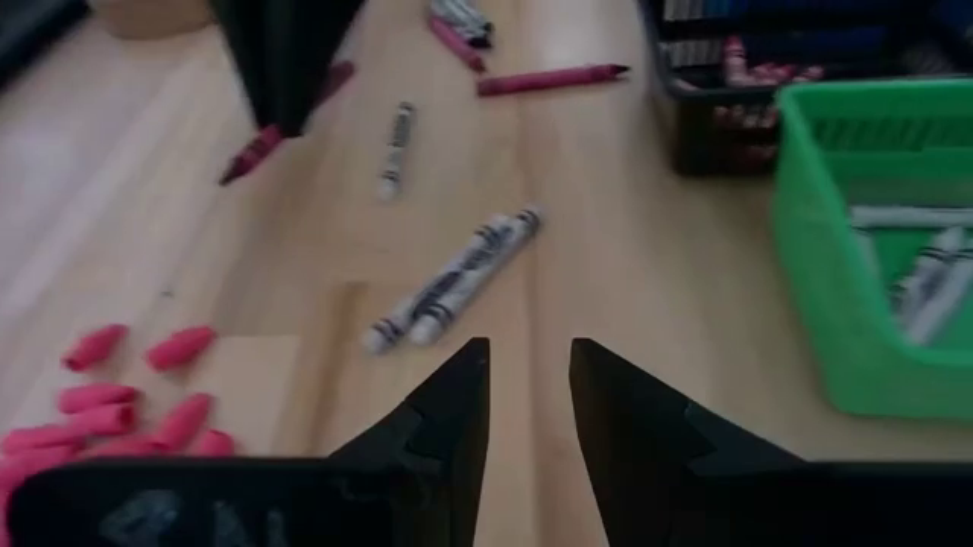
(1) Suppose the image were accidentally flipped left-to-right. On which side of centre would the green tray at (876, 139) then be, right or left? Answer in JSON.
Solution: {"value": "left"}
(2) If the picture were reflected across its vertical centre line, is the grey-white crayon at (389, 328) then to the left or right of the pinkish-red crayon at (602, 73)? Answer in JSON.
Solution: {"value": "right"}
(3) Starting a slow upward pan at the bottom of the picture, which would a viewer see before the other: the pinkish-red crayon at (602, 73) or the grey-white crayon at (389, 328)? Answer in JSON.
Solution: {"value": "the grey-white crayon"}
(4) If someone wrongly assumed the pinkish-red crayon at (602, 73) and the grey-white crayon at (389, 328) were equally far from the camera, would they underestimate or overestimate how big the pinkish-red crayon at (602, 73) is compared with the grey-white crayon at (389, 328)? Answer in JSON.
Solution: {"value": "underestimate"}
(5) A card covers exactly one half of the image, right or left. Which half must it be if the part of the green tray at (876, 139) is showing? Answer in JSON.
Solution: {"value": "left"}
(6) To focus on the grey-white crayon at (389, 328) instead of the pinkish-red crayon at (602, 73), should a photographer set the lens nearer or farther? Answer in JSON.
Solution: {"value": "nearer"}
